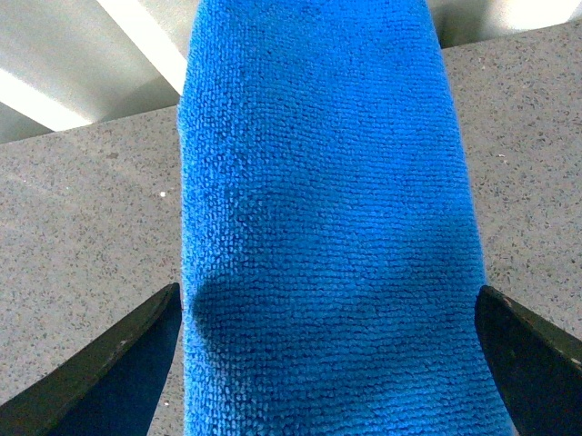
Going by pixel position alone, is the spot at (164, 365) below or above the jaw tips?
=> below
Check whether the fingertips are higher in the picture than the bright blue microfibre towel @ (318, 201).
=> no
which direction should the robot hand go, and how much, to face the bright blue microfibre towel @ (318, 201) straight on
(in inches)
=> left by 0.0; up by 0.8
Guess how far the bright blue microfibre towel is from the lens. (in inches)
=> 4.4
